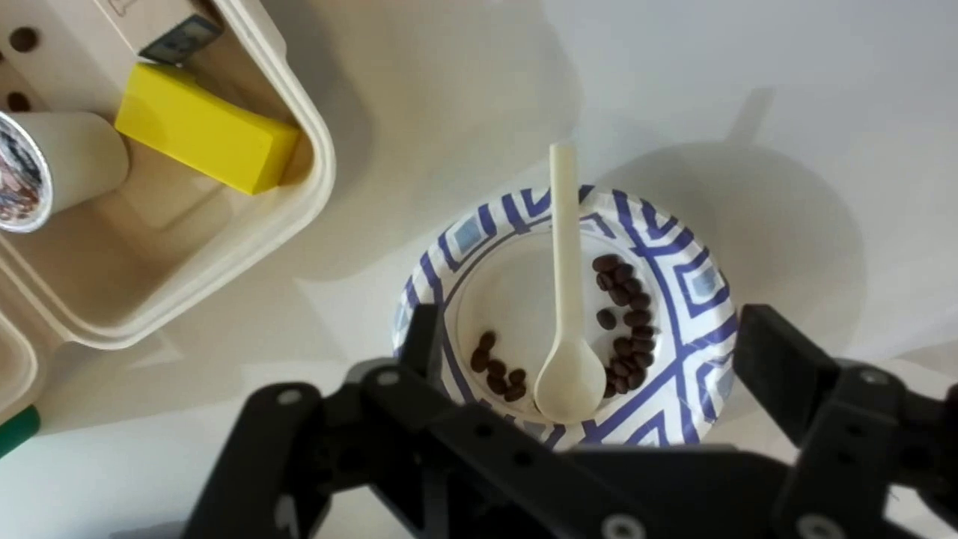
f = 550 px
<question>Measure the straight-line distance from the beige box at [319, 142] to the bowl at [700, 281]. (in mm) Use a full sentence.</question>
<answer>The bowl at [700, 281] lies at a distance from the beige box at [319, 142] of about 166 millimetres.</answer>
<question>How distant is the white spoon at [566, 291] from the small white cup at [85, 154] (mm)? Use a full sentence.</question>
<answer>The distance of the small white cup at [85, 154] from the white spoon at [566, 291] is about 212 millimetres.</answer>
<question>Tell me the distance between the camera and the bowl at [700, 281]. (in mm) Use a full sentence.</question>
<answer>In camera coordinates, the bowl at [700, 281] has a depth of 230 millimetres.</answer>
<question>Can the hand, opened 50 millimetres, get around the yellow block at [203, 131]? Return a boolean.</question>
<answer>True</answer>
